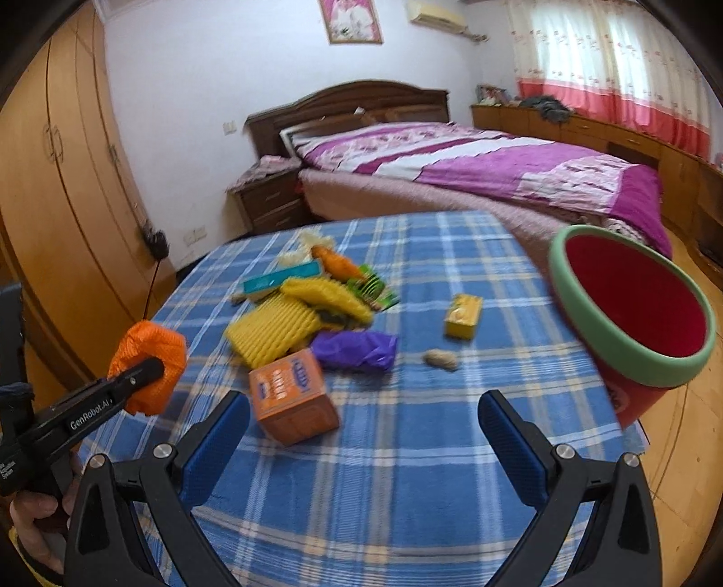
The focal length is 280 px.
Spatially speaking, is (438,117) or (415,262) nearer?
(415,262)

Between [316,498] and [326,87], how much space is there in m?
2.479

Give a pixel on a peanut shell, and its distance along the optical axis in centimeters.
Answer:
[440, 360], 21.1 centimeters

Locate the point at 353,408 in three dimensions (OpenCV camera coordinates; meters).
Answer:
(-0.007, 0.071, 0.199)

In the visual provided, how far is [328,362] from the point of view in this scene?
22.5 centimetres

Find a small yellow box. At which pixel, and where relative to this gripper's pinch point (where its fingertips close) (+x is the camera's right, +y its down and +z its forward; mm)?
(462, 317), offset (84, -34, 98)

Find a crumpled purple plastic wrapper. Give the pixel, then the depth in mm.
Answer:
[354,350], 216 mm

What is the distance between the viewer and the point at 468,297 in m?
0.245

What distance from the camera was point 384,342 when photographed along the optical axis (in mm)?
213

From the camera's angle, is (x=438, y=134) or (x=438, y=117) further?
(x=438, y=117)

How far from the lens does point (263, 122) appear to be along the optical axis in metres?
1.564

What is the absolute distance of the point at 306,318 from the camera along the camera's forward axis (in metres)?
0.244

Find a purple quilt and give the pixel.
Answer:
[498, 166]

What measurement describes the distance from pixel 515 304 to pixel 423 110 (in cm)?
277.2

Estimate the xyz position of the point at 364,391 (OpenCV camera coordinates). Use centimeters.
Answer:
(0.2, 6.0, 20.9)

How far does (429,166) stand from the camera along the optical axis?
947 mm

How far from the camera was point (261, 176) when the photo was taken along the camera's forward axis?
1.551 metres

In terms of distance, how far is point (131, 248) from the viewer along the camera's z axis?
3.018 ft

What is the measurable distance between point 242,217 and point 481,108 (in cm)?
295.8

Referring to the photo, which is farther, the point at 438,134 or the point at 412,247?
the point at 438,134

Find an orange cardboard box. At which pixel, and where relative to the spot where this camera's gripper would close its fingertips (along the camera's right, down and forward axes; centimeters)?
(291, 396), offset (-4.5, 1.5, 3.5)

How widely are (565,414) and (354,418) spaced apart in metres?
0.159
